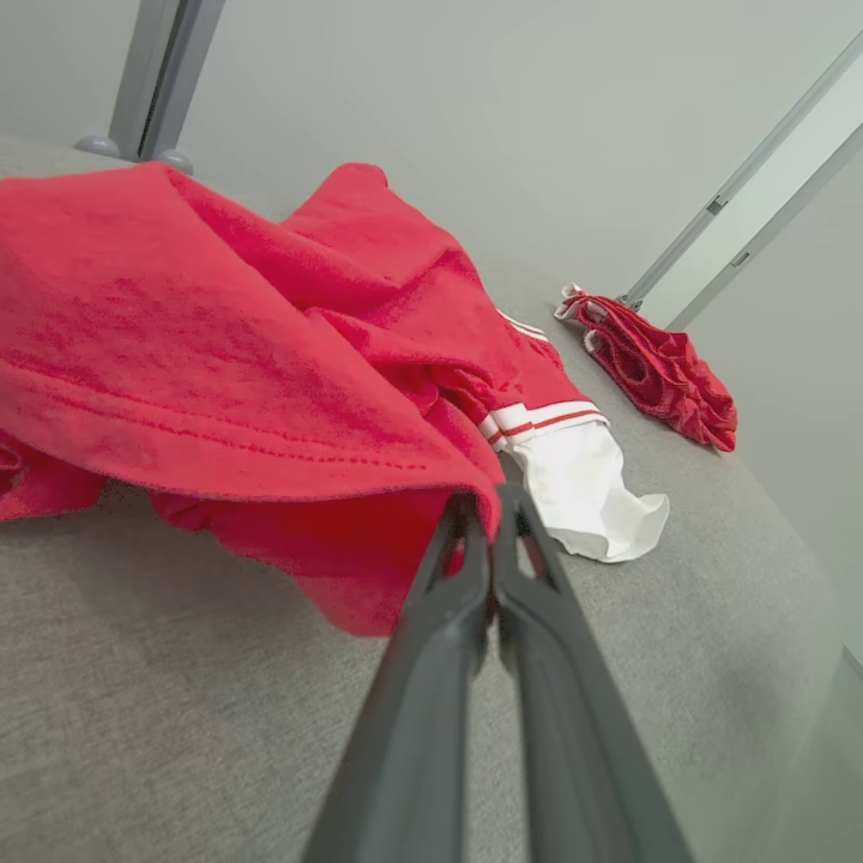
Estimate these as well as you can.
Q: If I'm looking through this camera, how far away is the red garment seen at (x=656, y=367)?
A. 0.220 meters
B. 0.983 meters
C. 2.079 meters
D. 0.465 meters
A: D. 0.465 meters
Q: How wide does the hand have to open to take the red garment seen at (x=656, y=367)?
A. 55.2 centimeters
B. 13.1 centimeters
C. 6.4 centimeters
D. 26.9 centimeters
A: C. 6.4 centimeters
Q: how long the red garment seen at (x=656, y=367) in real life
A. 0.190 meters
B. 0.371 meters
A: A. 0.190 meters
